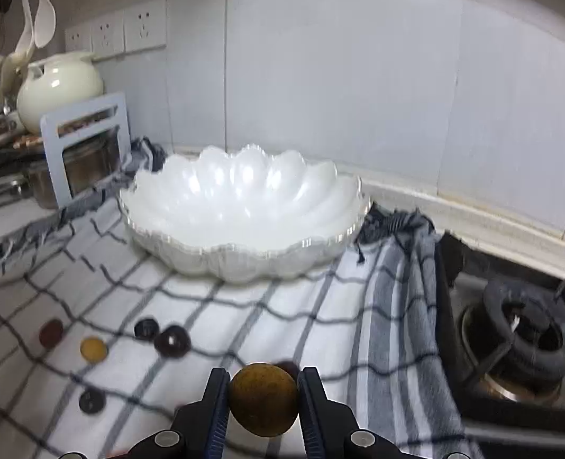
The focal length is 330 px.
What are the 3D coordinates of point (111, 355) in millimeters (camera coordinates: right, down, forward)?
(-141, 99, 226)

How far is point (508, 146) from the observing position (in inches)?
15.22

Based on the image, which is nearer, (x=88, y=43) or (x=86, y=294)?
(x=86, y=294)

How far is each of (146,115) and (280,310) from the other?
1.483 ft

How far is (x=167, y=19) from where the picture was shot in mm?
436

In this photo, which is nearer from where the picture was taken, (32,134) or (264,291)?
(264,291)

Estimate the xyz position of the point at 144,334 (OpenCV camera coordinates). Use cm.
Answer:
(-11.4, 8.4, 24.1)

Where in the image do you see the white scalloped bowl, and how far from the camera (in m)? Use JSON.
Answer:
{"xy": [243, 211], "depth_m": 0.442}

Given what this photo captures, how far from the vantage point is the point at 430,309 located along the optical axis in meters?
0.243

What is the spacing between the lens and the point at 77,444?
6.01 inches

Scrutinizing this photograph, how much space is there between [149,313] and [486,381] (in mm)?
289

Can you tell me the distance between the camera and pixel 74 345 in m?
0.228

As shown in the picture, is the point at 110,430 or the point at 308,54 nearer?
the point at 110,430

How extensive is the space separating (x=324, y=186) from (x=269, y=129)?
134 mm

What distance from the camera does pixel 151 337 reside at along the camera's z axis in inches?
9.56

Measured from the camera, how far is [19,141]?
1.318 ft

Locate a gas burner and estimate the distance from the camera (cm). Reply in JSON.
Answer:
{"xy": [518, 342], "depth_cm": 19.9}

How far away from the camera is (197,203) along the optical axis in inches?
17.22

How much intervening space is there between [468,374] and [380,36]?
16.33 inches
